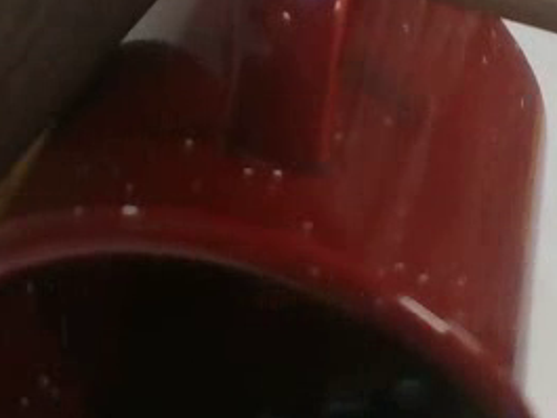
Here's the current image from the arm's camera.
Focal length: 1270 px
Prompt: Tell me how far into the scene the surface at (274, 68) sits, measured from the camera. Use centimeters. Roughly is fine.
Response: 15

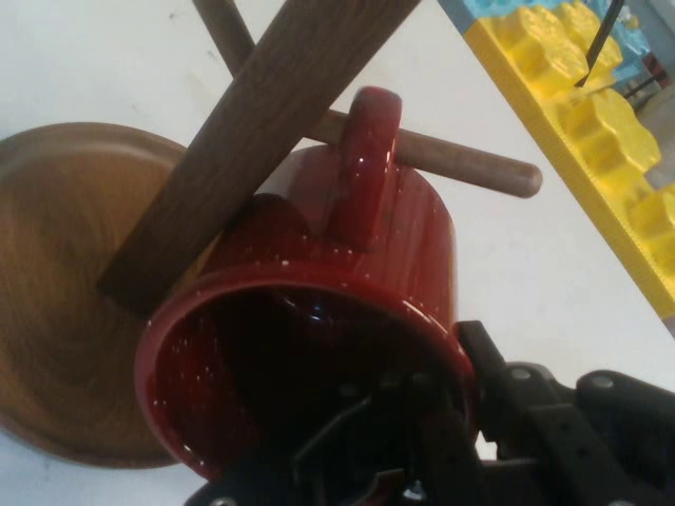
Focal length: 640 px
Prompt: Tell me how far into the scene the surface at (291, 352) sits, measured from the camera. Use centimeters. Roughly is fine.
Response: 22

